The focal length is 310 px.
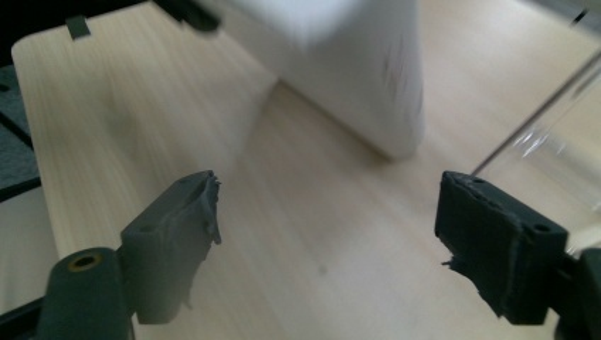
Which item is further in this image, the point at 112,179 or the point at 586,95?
the point at 586,95

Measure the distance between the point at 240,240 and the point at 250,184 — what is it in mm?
47

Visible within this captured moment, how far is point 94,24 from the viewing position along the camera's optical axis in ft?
1.213

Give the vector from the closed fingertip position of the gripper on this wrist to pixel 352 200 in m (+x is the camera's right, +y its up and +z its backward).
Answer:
(0.033, -0.018, -0.133)

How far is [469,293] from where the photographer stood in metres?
0.207

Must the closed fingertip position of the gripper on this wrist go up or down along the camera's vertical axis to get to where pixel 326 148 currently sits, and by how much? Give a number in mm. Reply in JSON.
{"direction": "up", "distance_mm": 26}

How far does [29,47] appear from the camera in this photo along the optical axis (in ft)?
1.128

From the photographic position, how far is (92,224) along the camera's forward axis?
229 mm

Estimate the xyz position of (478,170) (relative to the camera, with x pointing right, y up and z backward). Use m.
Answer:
(0.153, -0.001, -0.263)

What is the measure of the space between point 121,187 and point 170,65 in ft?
0.498

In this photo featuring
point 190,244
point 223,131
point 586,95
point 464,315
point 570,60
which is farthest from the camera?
point 570,60

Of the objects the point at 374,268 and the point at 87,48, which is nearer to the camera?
the point at 374,268

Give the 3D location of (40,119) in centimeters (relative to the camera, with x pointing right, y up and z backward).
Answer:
(-24.2, 4.7, -28.5)

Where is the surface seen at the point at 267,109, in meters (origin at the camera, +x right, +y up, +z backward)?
(-0.032, 0.058, -0.301)

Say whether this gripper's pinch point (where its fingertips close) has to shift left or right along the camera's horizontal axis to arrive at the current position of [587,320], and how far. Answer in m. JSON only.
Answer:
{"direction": "right", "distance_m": 0.044}

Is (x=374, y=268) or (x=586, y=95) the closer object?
(x=374, y=268)

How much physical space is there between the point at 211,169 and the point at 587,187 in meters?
0.316

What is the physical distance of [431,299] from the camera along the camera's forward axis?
8.07 inches

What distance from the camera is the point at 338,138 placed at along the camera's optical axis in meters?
0.281

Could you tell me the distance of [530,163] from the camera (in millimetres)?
270

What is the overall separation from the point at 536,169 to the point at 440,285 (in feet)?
0.484

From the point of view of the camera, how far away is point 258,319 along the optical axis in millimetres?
196

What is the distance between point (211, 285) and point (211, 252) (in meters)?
0.023

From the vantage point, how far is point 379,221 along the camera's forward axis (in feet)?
0.772

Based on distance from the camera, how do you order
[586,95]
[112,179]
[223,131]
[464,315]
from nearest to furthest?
[464,315] → [112,179] → [223,131] → [586,95]

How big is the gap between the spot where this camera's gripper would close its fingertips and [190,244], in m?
0.055

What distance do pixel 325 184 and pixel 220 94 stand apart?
0.146 meters
